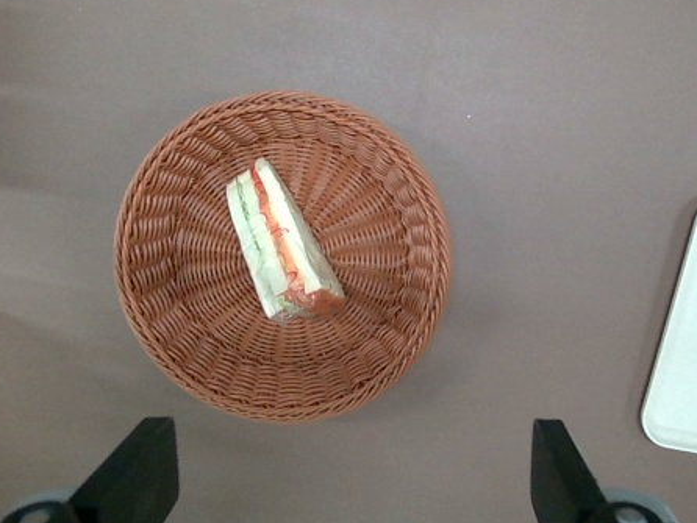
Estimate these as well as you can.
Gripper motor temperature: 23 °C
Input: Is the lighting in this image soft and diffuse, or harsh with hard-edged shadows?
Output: Soft and diffuse
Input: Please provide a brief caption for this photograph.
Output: Wrapped sandwich in a wicker basket
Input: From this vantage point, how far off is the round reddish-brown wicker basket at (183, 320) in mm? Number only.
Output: 584
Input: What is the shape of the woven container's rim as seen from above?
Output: Round
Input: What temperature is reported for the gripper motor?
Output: 23 °C
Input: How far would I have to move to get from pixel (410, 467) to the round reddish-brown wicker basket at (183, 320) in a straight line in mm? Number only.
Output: 268
